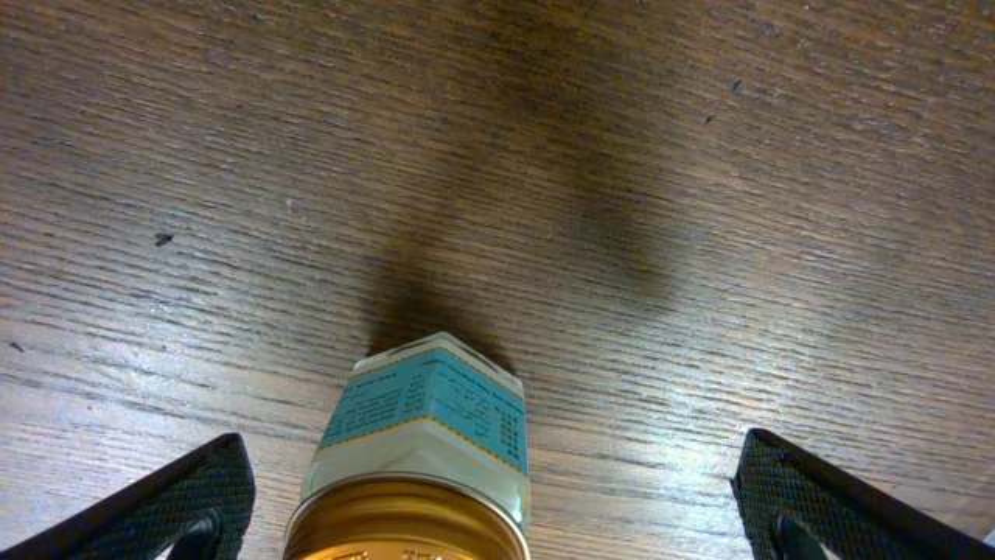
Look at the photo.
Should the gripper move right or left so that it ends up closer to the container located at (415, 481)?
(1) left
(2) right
1
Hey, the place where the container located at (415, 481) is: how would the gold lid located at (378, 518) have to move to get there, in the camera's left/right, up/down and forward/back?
Right by 0.4 cm, up by 0.3 cm, forward by 0.5 cm.
